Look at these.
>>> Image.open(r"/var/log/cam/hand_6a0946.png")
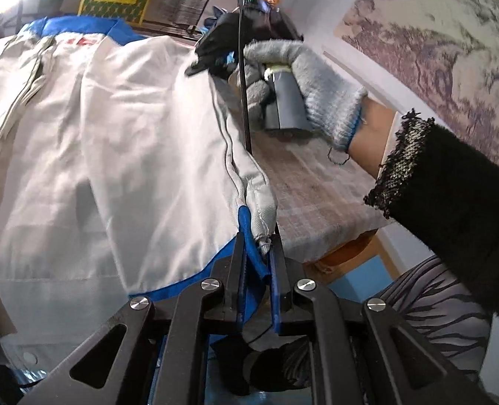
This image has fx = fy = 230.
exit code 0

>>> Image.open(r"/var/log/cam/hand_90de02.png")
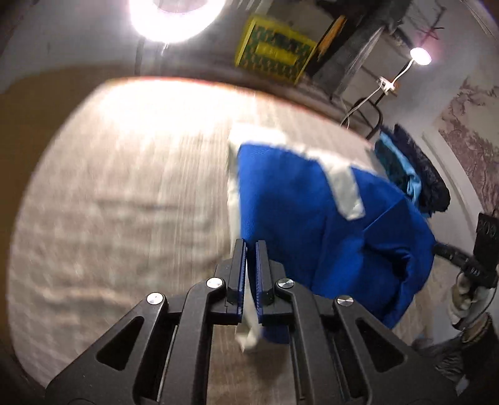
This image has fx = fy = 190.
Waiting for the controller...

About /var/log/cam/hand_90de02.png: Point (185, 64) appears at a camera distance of 77 cm.
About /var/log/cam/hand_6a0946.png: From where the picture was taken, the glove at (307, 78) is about 16 cm away.
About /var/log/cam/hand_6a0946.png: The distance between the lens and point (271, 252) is 11 cm.
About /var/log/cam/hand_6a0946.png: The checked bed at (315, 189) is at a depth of 34 cm.
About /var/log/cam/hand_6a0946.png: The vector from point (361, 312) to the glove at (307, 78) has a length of 17 cm.
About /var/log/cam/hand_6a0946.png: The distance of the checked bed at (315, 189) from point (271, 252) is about 26 cm.
